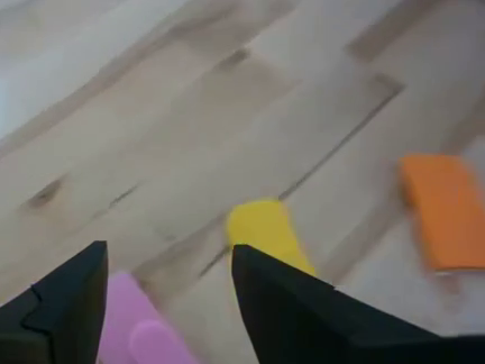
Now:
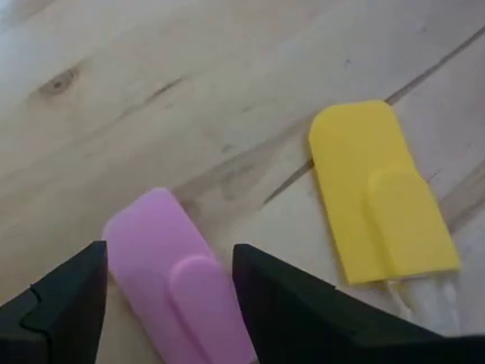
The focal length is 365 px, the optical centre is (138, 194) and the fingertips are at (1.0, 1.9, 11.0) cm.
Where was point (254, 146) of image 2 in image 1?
[188, 236]
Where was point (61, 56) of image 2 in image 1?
[49, 171]
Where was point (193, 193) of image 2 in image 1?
[146, 274]
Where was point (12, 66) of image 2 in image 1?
[9, 182]
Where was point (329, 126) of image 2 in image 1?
[241, 217]
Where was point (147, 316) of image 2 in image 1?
out of view
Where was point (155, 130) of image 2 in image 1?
[115, 228]
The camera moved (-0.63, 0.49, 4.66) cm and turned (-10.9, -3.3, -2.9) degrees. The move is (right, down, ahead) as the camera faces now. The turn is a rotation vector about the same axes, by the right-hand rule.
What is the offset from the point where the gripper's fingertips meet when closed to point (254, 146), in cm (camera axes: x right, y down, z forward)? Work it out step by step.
Match in image 1: (188, 236)
Lens distortion: small
Without the rotation = (188, 236) rotated by (10.9, 3.3, 2.9) degrees = (209, 169)
Parallax in x = 209 - 254 = -45 px
Pixels from centre = 209 - 138 = 71 px
Depth = (focal length * move right - pixels from centre * move ahead) / parallax = (365 * (-0.63) - 71 * 4.66) / (-45) = (-229.95 - 330.86) / (-45) = -560.81 / (-45) = 12.5 cm
Right of the camera = (x - centre x) * depth / focal length = (254 - 138) * 12.5 / 365 = 4.0 cm
Down from the camera = (y - centre y) * depth / focal length = (146 - 194) * 12.5 / 365 = -1.6 cm
Offset = (right, down, depth) - fingertips = (4.0, -1.6, 12.5) - (1.0, 1.9, 11.0) = (3.0, -3.5, 1.5) cm
Between the fingers? no
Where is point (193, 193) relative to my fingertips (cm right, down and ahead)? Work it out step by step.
Match in image 1: (146, 274)
Lens distortion: small
Without the rotation = (146, 274) rotated by (10.9, 3.3, 2.9) degrees = (164, 204)
Parallax in x = 164 - 193 = -29 px
Pixels from centre = 164 - 138 = 26 px
Depth = (focal length * move right - pixels from centre * move ahead) / parallax = (365 * (-0.63) - 26 * 4.66) / (-29) = (-229.95 - 121.16) / (-29) = -351.11 / (-29) = 12.1 cm
Right of the camera = (x - centre x) * depth / focal length = (193 - 138) * 12.1 / 365 = 1.8 cm
Down from the camera = (y - centre y) * depth / focal length = (193 - 194) * 12.1 / 365 = 0.0 cm
Offset = (right, down, depth) - fingertips = (1.8, 0.0, 12.1) - (1.0, 1.9, 11.0) = (0.8, -1.9, 1.1) cm
Between the fingers? no
